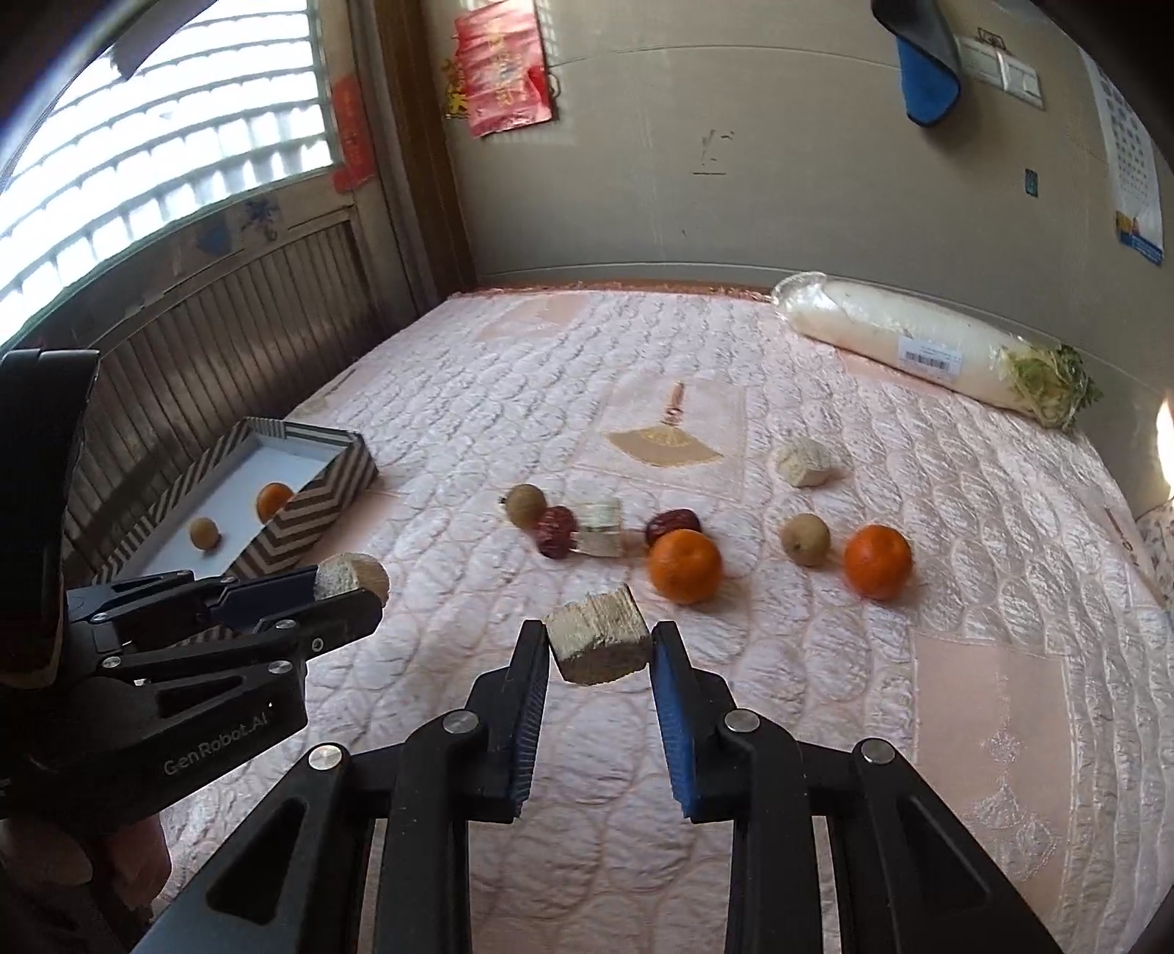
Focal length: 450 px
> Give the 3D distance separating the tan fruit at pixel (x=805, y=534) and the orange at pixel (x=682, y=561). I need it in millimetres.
Just about 62 mm.
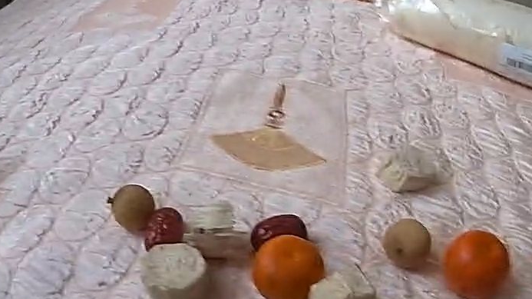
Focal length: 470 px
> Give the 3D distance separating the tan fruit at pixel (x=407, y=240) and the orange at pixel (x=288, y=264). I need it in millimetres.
Just about 64 mm.
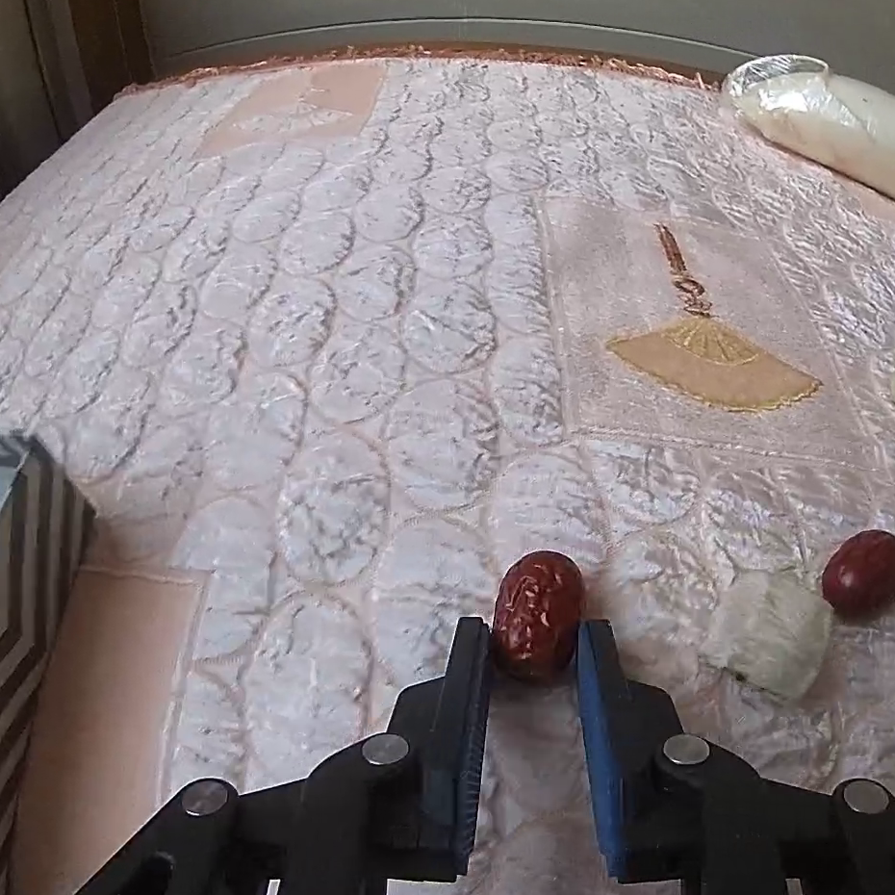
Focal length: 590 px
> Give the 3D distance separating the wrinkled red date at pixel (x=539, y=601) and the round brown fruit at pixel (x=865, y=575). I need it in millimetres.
Just about 84 mm.
